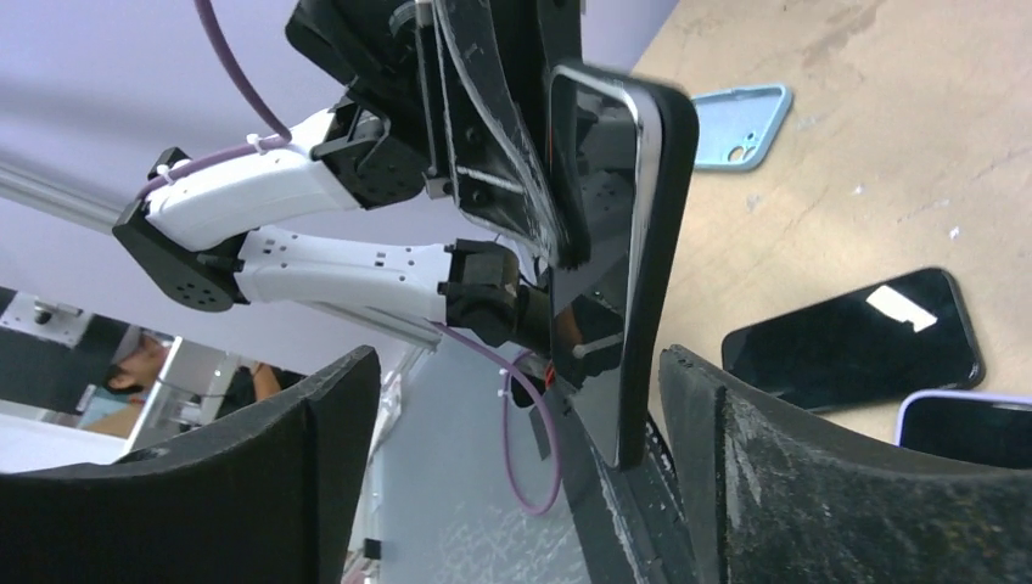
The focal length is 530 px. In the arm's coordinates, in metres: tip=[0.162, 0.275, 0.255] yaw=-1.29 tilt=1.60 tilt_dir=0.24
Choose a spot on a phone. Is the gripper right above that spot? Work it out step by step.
Phone: pixel (879, 343)
Where the gripper would land: (941, 520)
Error right in the picture ≈ 0.016 m (measured parallel to the ground, though from here the point appears left of the landing spot)
Error up in the picture ≈ 0.092 m
Picture right, in the arm's axes = (cos(yaw), sin(yaw)) = (cos(-1.29), sin(-1.29)) = (0.277, -0.961)
Picture up, in the arm's axes = (-sin(yaw), cos(yaw)) = (0.961, 0.277)
Move = error right × picture right + error up × picture up = 0.016 × (0.277, -0.961) + 0.092 × (0.961, 0.277) = (0.093, 0.010) m
Goal = tip + move = (0.162, 0.275) + (0.093, 0.010) = (0.255, 0.285) m
Length of the move = √(0.093² + 0.010²) = 0.094 m
Lined up (within 0.02 m)? 0.094 ≥ 0.02, so no
